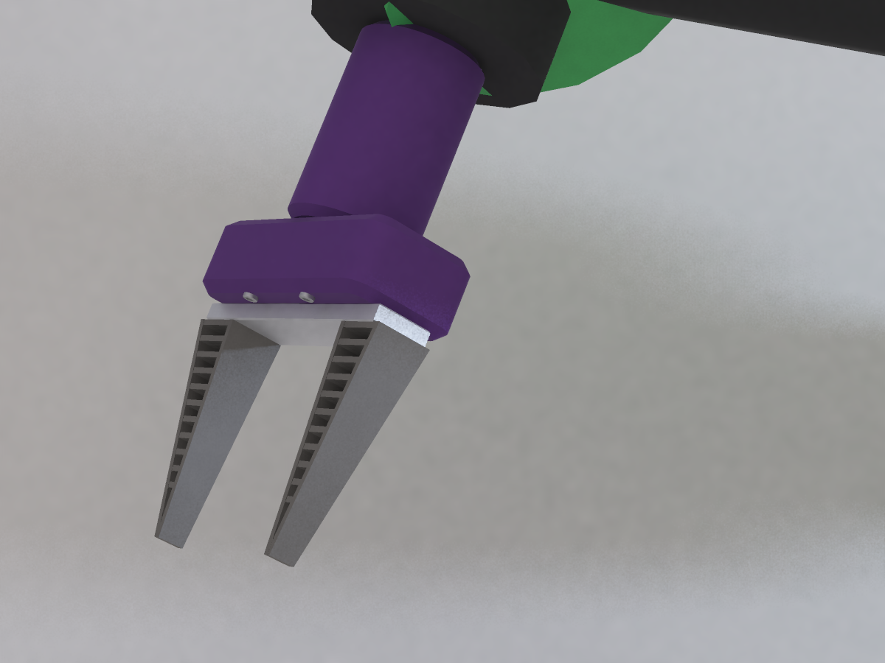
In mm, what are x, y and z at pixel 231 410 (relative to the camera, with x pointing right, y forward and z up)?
(-68, 824, -26)

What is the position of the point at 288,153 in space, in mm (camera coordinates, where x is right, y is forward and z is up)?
(-63, 1050, 73)

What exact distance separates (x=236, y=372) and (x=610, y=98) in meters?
0.298

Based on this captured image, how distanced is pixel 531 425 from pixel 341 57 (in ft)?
0.677

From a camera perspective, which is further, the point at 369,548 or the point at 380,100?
the point at 369,548

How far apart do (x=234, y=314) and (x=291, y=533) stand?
9.7 centimetres

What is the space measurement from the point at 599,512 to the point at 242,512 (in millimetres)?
132

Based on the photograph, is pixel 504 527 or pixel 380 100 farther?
pixel 504 527

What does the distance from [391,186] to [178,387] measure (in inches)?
8.46

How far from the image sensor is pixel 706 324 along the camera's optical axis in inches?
39.07

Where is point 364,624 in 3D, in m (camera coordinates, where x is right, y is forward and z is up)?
(-0.028, 0.914, -0.105)

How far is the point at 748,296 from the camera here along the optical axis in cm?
100.0

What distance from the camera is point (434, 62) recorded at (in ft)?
2.635

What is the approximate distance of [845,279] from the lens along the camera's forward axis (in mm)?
1004

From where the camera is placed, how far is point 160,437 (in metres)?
0.965

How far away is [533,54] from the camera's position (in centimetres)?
80.6

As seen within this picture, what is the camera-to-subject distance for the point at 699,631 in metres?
0.910

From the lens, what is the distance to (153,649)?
35.82 inches

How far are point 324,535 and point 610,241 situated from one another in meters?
0.176

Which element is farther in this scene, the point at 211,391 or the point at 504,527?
the point at 504,527

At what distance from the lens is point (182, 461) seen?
81.5 centimetres
